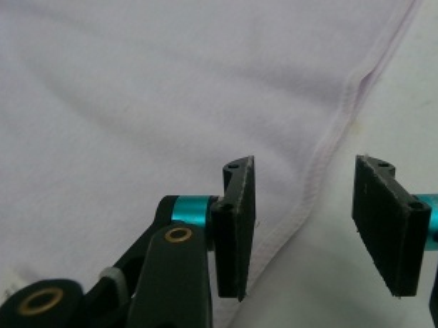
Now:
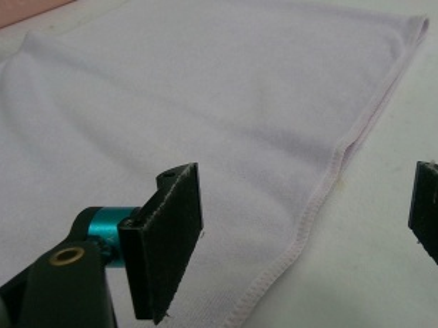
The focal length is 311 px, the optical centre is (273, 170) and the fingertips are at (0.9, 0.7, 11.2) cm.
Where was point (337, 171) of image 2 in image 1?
[350, 111]
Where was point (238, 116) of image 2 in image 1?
[228, 53]
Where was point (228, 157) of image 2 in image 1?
[218, 104]
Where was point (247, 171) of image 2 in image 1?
[240, 119]
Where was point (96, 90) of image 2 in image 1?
[65, 39]
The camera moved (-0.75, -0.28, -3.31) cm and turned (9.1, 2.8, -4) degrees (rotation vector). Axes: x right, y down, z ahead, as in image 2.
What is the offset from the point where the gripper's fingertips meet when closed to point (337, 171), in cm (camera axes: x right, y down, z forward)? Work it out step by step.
Same point in image 1: (350, 111)
Lens distortion: small
Without the rotation = (350, 111) rotated by (-9.1, -2.8, 4) degrees = (335, 166)
Shift in y = 166 - 171 = -5 px, too small to triangulate
Depth ≈ 18.9 cm
Right of the camera = (x - centre x) · depth / focal length = (337 - 273) · 18.9 / 311 = 3.9 cm
Down from the camera = (y - centre y) · depth / focal length = (171 - 170) · 18.9 / 311 = 0.1 cm
Offset = (right, down, depth) - fingertips = (3.9, 0.1, 18.9) - (0.9, 0.7, 11.2) = (3.0, -0.6, 7.7) cm
Between the fingers? no
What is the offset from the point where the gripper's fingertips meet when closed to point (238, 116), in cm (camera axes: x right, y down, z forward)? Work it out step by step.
Same point in image 1: (228, 53)
Lens distortion: small
Without the rotation = (228, 53) rotated by (-9.1, -2.8, 4) degrees = (221, 103)
Shift in x = 221 - 238 = -17 px
Pixels from centre = 221 - 273 = -52 px
Depth = (focal length · move right - pixels from centre · move ahead) / shift = (311 · (-0.75) - (-52) · (-3.31)) / (-17) = (-233.25 - 172.12) / (-17) = -405.37 / (-17) = 23.8 cm
Right of the camera = (x - centre x) · depth / focal length = (238 - 273) · 23.8 / 311 = -2.7 cm
Down from the camera = (y - centre y) · depth / focal length = (116 - 170) · 23.8 / 311 = -4.1 cm
Offset = (right, down, depth) - fingertips = (-2.7, -4.1, 23.8) - (0.9, 0.7, 11.2) = (-3.6, -4.8, 12.6) cm
Between the fingers? no
